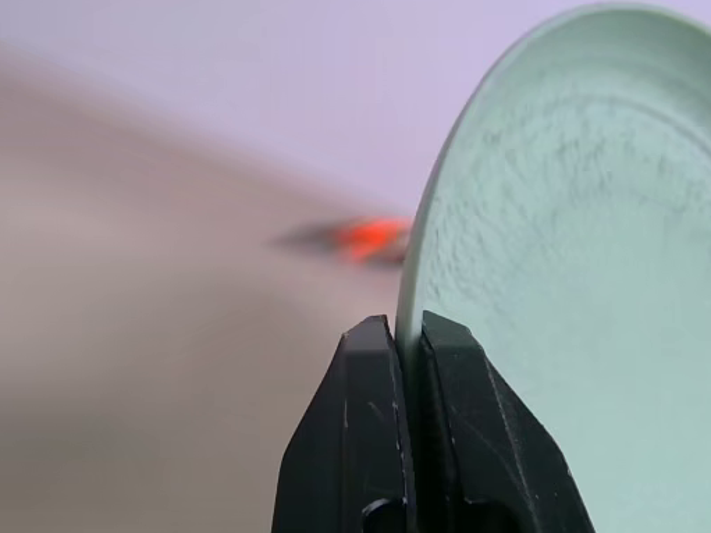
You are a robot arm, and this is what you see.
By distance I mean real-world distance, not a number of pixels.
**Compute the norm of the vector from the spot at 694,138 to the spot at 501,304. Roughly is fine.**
about 100 mm

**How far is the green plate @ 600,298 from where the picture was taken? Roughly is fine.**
about 141 mm

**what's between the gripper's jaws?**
the rim of a pale green dish

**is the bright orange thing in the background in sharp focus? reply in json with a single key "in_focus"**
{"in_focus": false}

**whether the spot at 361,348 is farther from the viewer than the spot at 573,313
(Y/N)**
N

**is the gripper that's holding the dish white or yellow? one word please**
black

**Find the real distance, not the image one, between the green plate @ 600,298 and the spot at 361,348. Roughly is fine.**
about 87 mm

